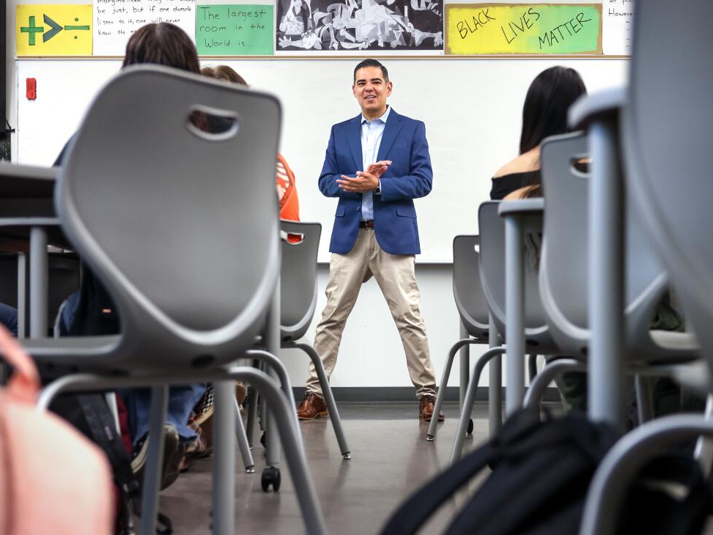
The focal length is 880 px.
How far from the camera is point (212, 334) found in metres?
1.14

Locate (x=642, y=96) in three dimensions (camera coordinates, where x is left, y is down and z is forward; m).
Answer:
(-0.23, -0.13, 0.69)

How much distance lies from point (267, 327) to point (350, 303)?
6.47 ft

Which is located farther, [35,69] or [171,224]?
[35,69]

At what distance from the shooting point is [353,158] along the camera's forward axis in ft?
14.8

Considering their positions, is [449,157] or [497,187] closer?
[497,187]

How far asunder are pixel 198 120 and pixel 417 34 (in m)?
3.36

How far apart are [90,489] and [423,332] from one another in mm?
3765

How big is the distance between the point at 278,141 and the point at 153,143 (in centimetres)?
21

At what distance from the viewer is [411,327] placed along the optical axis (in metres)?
4.39

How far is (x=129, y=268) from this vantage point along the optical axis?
1115mm

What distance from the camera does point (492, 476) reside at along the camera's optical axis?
898 millimetres

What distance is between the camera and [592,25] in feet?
16.6

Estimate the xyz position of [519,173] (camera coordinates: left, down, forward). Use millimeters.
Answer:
(-441, -254, 2367)

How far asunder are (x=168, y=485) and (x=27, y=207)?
2.68 feet

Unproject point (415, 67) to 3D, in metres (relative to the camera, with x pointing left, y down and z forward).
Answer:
(-0.34, -1.15, 5.05)

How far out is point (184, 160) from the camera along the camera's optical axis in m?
1.18

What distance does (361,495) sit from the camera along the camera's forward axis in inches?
93.6

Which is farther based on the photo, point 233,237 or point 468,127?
point 468,127

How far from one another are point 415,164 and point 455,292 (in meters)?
1.16

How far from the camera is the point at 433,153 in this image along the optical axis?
5.07 meters

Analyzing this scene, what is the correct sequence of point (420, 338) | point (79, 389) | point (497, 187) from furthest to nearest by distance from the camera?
point (420, 338) > point (497, 187) > point (79, 389)

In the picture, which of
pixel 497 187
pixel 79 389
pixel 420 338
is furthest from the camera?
pixel 420 338
